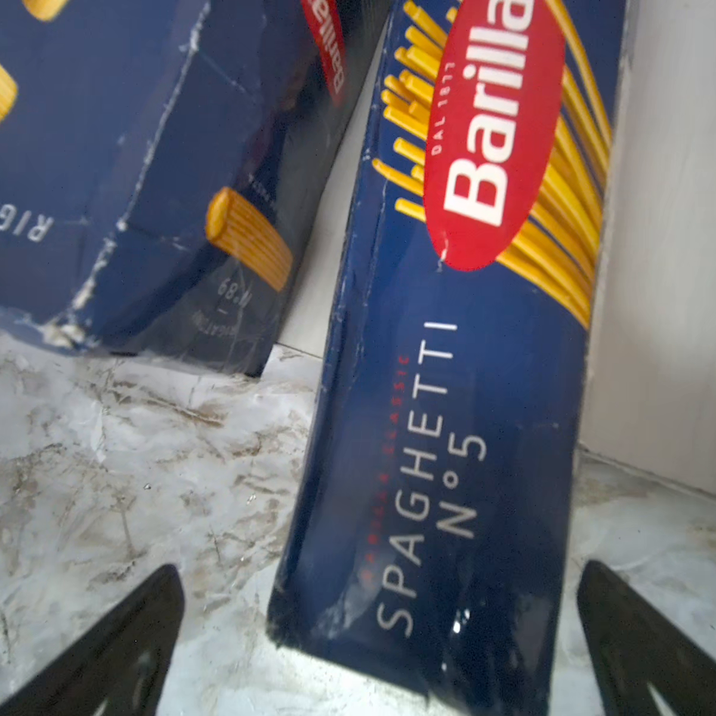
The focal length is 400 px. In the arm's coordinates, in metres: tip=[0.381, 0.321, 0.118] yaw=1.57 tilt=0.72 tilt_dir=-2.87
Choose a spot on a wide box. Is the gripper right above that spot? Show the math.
Wide box: pixel (73, 160)
Where the gripper would land: (383, 584)
Error right in the image ≈ -0.065 m
Error up in the image ≈ 0.088 m
Image right, in the arm's axes = (cos(yaw), sin(yaw)) = (cos(1.57), sin(1.57)) = (0.001, 1.000)
Image up, in the arm's axes = (-sin(yaw), cos(yaw)) = (-1.000, 0.001)
Move = error right × image right + error up × image up = -0.065 × (0.001, 1.000) + 0.088 × (-1.000, 0.001) = (-0.088, -0.065) m
New position = tip + move = (0.381, 0.321) + (-0.088, -0.065) = (0.293, 0.256) m
Distance to move = √((-0.088)² + (-0.065)²) = 0.109 m
Lined up (within 0.02 m)? 0.109 ≥ 0.02, so no
